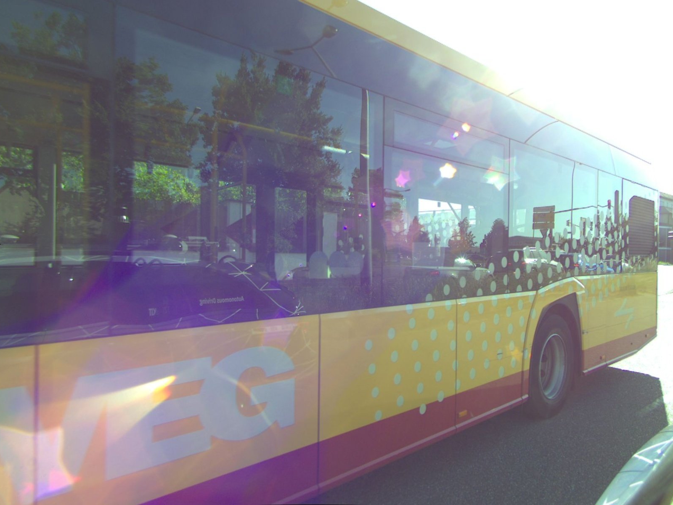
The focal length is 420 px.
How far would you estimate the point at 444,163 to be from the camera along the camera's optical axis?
19.4 feet

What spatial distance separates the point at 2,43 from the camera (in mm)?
1258

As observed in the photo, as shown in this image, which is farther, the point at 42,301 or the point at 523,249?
the point at 523,249

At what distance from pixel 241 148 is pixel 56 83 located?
81.5 inches

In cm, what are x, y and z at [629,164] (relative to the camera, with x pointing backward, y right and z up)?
(-536, 360, 105)

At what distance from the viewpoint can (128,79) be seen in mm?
1482

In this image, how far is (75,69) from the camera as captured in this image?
138 centimetres

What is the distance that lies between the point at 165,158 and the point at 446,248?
9.11 feet

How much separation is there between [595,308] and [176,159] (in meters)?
4.54

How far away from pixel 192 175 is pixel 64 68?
201 cm

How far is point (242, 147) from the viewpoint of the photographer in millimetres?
4027

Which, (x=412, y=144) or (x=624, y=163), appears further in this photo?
(x=624, y=163)

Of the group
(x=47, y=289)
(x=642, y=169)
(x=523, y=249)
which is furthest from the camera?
(x=642, y=169)

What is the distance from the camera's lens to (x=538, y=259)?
3.94 metres

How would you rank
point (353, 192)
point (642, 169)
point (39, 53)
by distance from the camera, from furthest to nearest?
point (642, 169), point (353, 192), point (39, 53)

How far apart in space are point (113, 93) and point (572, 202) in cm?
545

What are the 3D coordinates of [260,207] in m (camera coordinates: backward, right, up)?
(-4.76, -0.88, 0.50)

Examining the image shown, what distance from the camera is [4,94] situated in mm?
2755

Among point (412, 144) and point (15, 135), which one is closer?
point (412, 144)

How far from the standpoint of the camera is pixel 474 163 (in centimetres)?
308

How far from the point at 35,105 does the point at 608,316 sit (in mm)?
5768

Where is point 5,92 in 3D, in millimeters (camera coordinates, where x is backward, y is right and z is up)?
(-2627, -2193, 1019)

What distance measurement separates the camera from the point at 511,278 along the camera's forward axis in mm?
3288
